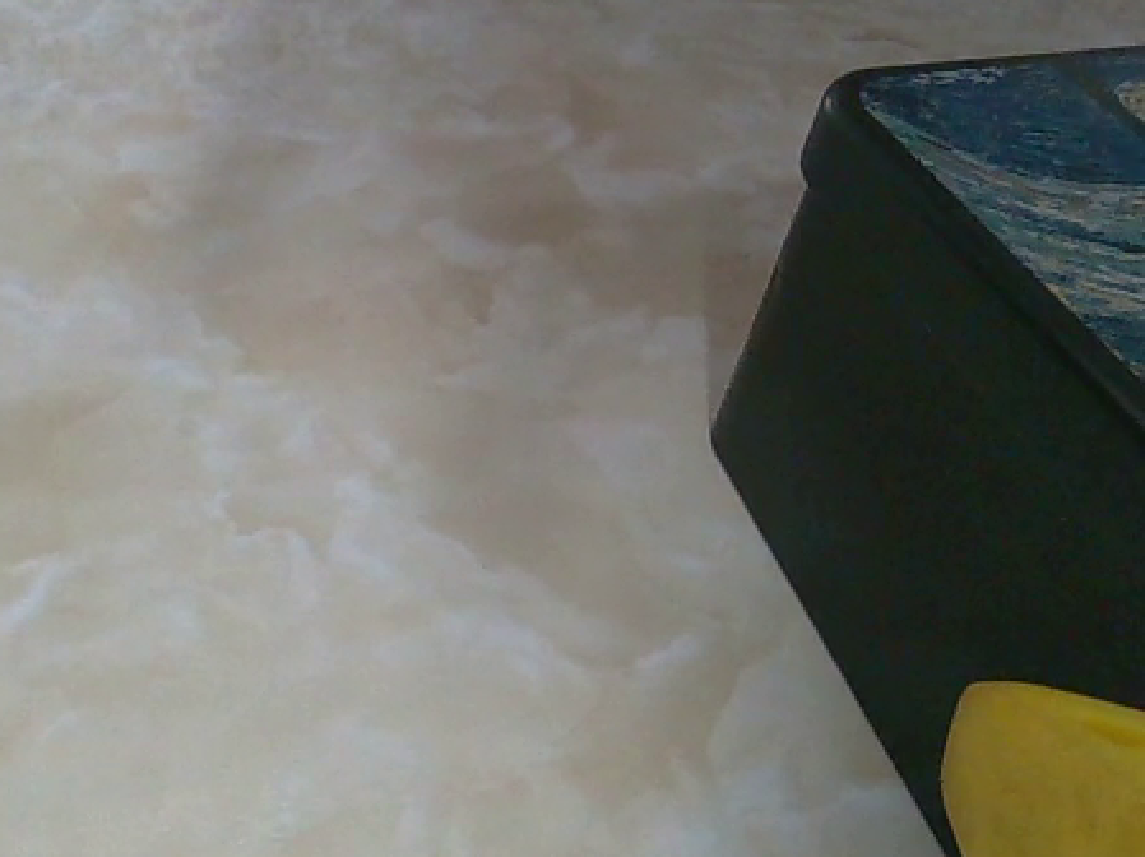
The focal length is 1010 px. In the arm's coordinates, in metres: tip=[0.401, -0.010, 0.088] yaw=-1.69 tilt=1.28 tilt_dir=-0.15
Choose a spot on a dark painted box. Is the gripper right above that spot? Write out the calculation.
Dark painted box: pixel (1031, 483)
Going straight down, the gripper lands: below the image
Gap right in the image ≈ 0.079 m
Gap up in the image ≈ 0.041 m
Image right, in the arm's axes = (cos(yaw), sin(yaw)) = (cos(-1.69), sin(-1.69)) = (-0.119, -0.993)
Image up, in the arm's axes = (-sin(yaw), cos(yaw)) = (0.993, -0.119)
Move = gap right × image right + gap up × image up = 0.079 × (-0.119, -0.993) + 0.041 × (0.993, -0.119) = (0.031, -0.083) m
New position = tip + move = (0.401, -0.010) + (0.031, -0.083) = (0.432, -0.093) m
Distance to move = √(0.031² + (-0.083)²) = 0.089 m
Lined up (within 0.02 m)? 0.089 ≥ 0.02, so no
